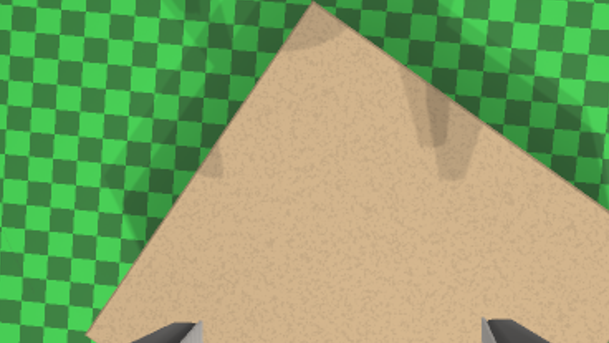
I want to know how far the box seen at [371, 257] is from the camera. Give it in mm. Leave out the unit.
Answer: 189
How far from the camera would you say point [365, 330] is (mm)? Leave out the unit.
Answer: 191
Tell me the distance from the camera to point [252, 0]. Give it in mm. Leave out the unit.
Answer: 245
Depth of point [316, 285] from the viewer (mm)? Leave out the unit.
Answer: 193
